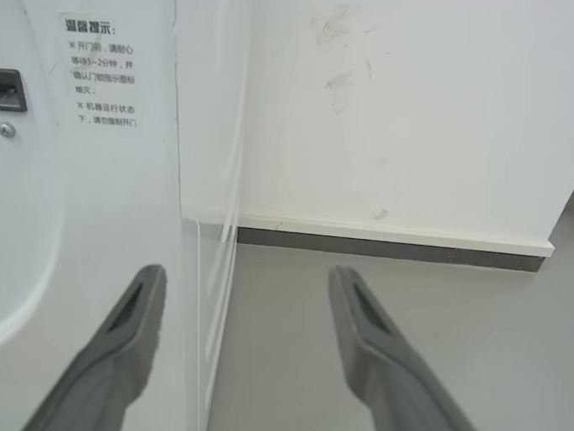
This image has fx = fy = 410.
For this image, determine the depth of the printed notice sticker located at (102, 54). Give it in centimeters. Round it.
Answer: 19
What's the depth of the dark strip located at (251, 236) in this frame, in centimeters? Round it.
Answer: 94
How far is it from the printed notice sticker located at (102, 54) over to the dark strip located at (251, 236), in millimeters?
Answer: 759
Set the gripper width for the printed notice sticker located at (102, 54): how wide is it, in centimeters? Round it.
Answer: 3
